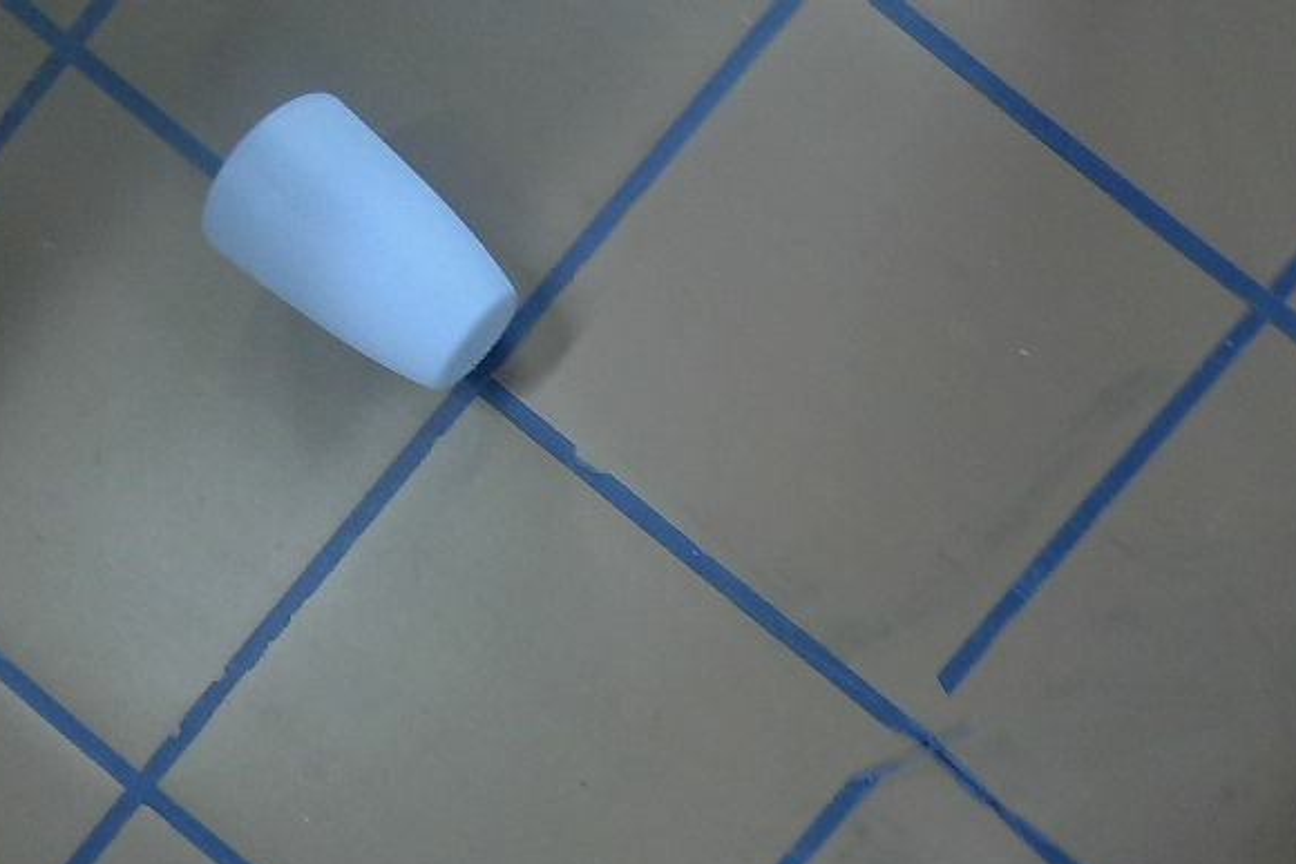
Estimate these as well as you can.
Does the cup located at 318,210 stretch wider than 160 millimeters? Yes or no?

No.

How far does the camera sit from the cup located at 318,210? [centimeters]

38.7

